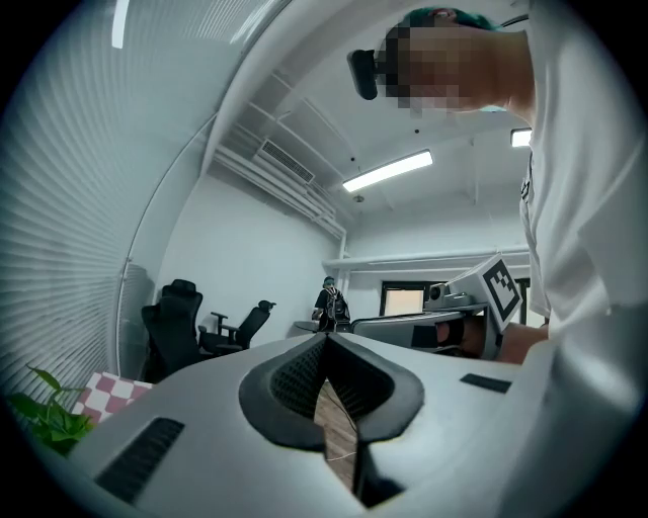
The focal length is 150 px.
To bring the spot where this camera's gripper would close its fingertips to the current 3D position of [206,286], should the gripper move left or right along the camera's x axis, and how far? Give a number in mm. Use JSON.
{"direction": "left", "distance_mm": 1708}

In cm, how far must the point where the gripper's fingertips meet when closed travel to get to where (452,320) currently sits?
11.0

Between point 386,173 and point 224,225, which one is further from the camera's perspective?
point 224,225

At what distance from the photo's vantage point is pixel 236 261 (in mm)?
2201

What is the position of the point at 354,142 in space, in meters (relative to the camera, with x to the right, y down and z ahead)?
(0.465, -1.835, 2.030)

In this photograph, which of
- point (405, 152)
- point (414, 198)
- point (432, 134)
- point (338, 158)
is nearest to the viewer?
point (432, 134)

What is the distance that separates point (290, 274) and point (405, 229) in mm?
2518

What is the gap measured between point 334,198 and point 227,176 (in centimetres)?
212.3

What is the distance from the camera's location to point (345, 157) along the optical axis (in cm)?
231.5

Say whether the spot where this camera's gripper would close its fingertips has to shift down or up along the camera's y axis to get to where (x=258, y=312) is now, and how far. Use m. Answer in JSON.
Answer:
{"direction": "down", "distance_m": 0.747}

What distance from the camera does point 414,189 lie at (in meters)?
2.550

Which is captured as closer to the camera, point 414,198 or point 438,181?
point 438,181

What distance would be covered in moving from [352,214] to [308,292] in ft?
6.998

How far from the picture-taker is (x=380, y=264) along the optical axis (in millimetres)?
2875

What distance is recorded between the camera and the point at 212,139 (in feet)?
3.643

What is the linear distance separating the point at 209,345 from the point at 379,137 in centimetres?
357.3

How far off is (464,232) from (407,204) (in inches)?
51.03

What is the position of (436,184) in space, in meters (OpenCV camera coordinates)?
(2.044, -1.358, 2.263)

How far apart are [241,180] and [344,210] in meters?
2.211

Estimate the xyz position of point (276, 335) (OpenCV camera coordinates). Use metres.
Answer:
(-0.914, 1.458, 2.631)

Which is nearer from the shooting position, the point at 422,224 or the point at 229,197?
the point at 229,197

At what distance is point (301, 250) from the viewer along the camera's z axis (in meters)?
3.170

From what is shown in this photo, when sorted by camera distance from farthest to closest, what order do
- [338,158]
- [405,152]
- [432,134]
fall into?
[338,158], [405,152], [432,134]

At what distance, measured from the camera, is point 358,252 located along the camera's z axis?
11.404ft

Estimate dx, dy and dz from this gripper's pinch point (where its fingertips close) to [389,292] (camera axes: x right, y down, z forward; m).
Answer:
(1.394, 0.702, 3.040)

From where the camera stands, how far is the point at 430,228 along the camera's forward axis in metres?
2.557

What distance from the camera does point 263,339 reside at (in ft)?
7.983
